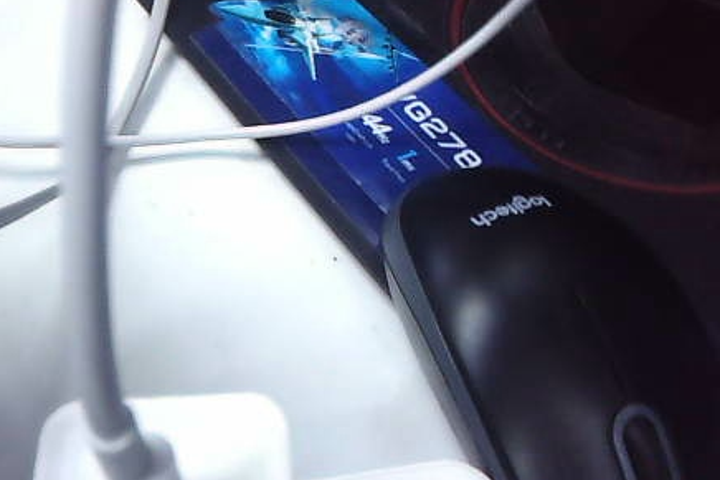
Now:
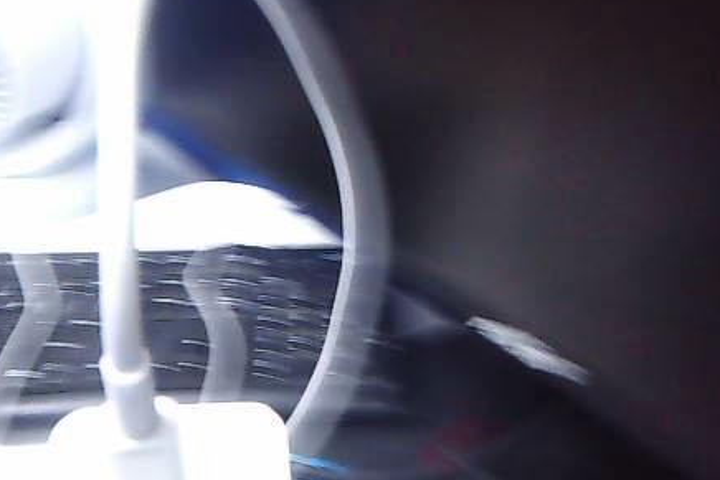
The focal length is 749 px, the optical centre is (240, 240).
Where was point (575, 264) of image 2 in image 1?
out of view
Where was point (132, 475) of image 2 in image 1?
moved
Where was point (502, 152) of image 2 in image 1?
out of view
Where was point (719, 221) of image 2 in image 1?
out of view
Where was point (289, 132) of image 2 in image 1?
out of view
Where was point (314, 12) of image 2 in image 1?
out of view
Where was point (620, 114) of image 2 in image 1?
out of view
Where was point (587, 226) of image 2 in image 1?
out of view
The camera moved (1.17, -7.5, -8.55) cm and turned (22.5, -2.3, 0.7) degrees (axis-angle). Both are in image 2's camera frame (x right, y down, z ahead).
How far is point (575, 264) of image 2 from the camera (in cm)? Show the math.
In image 1: out of view, so can't triangulate
Depth: about 24.2 cm
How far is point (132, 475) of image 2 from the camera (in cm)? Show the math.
In image 1: it moved, so can't triangulate
Depth: about 8.9 cm
